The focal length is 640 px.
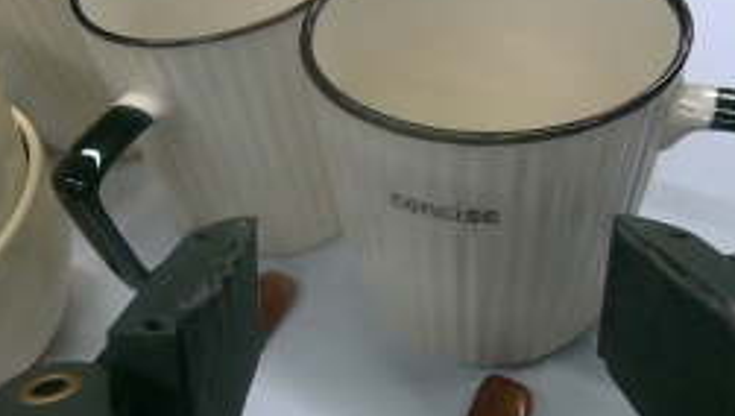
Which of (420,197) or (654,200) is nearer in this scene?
(420,197)

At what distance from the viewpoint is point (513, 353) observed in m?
0.181

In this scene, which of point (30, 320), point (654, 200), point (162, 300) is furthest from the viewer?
point (654, 200)

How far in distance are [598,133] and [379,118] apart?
43 millimetres

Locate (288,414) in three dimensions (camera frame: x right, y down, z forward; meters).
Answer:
(-0.024, 0.062, 0.190)

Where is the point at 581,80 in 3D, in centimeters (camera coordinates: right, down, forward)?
(6.3, -3.7, 18.7)

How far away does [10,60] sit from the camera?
0.781 ft

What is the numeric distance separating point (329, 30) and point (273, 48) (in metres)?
0.015

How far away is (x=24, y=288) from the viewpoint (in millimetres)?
179

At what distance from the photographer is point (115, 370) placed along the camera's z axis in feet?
0.228

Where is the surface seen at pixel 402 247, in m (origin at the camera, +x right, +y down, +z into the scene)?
(0.009, 0.010, 0.155)

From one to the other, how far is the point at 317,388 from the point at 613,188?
10.7 cm

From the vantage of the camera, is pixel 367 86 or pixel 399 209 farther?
pixel 367 86

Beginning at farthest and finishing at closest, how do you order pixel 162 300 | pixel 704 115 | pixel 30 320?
pixel 30 320 → pixel 704 115 → pixel 162 300

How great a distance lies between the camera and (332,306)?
214 mm

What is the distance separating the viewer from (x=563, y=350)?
0.636ft

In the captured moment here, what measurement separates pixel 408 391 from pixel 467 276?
0.180ft

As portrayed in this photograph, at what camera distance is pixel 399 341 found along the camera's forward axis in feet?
0.664

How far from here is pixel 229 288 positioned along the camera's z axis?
0.276 feet

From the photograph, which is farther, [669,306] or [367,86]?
[367,86]

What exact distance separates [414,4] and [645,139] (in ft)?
0.268

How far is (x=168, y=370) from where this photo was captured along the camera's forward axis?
69 millimetres

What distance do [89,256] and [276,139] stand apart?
4.15 inches
